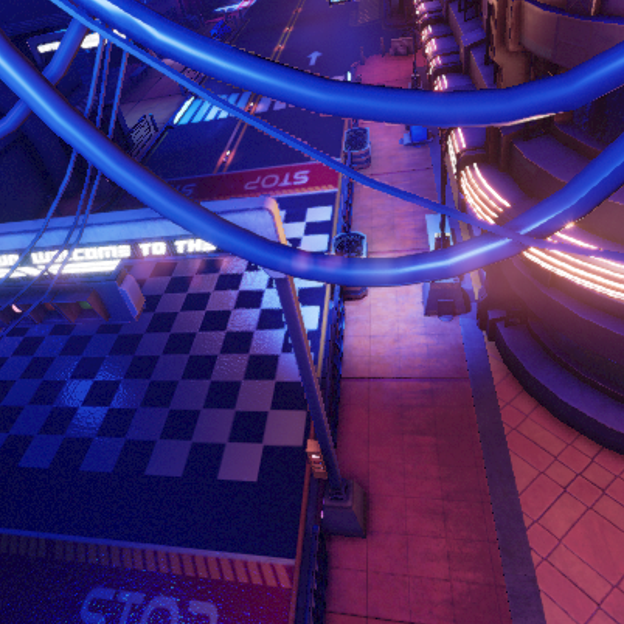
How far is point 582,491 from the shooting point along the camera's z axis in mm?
10141

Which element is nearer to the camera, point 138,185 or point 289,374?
point 138,185

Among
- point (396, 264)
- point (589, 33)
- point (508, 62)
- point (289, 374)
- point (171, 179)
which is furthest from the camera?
point (171, 179)

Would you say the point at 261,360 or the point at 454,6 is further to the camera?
the point at 454,6

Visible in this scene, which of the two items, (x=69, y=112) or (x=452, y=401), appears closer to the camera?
(x=69, y=112)

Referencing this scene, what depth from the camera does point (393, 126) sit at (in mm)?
22382

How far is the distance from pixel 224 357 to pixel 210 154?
13984mm

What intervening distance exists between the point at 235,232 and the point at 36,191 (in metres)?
23.3

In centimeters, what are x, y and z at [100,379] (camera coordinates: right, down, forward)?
(-624, 192, 1417)

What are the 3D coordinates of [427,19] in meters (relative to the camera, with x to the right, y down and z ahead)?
(4.01, -10.36, 17.06)

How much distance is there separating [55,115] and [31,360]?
14.8m

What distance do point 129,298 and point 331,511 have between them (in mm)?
5743

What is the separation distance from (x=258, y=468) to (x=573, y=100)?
407 inches

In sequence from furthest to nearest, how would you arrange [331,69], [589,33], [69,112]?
[331,69] → [589,33] → [69,112]

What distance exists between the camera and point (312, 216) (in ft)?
60.7

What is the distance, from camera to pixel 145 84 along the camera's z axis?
3492 cm

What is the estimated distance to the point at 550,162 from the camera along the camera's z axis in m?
8.36

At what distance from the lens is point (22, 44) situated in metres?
19.5

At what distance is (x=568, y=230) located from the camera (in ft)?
26.8

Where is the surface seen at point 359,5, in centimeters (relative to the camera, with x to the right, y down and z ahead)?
(396, -2642, 4081)

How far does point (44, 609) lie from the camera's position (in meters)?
9.98

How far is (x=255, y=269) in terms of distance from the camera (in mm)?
16751

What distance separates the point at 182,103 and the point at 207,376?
912 inches
